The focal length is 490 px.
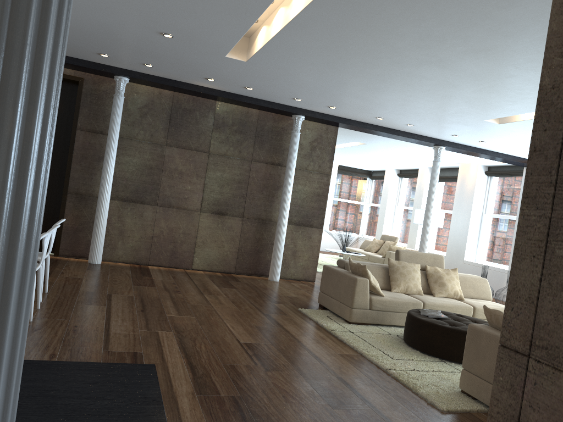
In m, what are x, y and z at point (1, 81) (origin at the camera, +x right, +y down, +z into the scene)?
(-0.24, -0.11, 0.41)

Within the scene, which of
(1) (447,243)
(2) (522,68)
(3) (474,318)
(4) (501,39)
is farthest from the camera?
(1) (447,243)

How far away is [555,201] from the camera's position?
1205mm

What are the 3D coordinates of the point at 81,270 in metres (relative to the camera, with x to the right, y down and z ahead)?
(-2.79, 0.83, 6.78)

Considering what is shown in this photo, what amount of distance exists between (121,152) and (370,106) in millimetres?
3986

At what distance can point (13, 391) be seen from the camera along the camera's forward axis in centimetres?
48

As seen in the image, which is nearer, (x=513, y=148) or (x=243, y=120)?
(x=243, y=120)

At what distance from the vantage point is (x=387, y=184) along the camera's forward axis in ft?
50.8

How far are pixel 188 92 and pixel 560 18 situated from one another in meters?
7.07

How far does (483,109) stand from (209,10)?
13.0 ft

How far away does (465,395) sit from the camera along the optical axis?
3905 mm

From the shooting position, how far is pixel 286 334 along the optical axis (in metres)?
5.01

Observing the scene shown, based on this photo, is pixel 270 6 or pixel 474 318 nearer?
pixel 270 6

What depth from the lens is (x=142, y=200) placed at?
7.95 m

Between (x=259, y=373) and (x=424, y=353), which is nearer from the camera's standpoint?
(x=259, y=373)

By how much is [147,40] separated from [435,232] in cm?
998

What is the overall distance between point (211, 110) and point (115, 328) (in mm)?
4760

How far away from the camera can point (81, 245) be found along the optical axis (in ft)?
25.3

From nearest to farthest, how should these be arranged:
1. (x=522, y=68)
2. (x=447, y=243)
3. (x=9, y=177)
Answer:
(x=9, y=177)
(x=522, y=68)
(x=447, y=243)

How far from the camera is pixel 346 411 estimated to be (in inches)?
129

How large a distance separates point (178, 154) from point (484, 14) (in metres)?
5.46

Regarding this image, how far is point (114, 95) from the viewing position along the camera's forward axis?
24.6 ft

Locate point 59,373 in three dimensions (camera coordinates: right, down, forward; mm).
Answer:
(-410, 299, 899)
